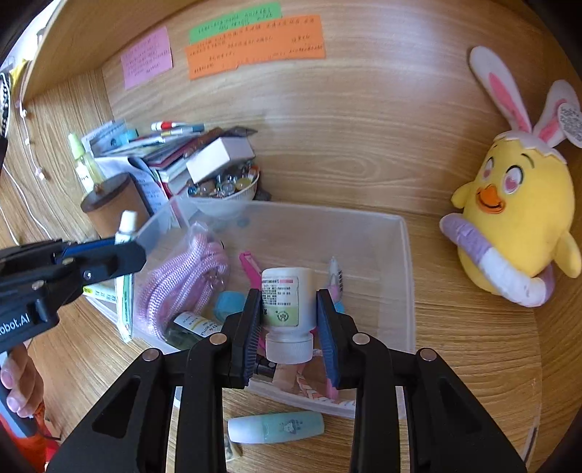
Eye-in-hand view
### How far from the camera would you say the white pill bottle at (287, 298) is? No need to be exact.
0.11 m

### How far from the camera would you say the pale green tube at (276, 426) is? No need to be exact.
0.12 m

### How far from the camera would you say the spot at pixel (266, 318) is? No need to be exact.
0.11 m

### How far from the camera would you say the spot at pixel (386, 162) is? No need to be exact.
0.27 m

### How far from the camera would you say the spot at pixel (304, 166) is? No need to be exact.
0.32 m

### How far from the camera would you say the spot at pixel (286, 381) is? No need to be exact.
0.14 m

